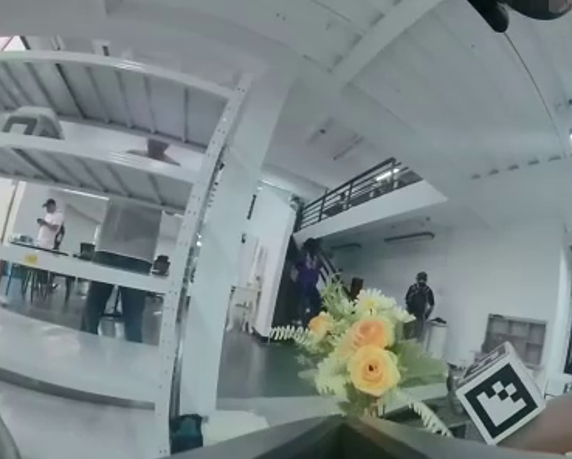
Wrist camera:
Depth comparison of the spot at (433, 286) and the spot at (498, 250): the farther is the spot at (433, 286).
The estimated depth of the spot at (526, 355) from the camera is 1.7 meters.
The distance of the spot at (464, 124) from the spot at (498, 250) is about 2.2 meters.
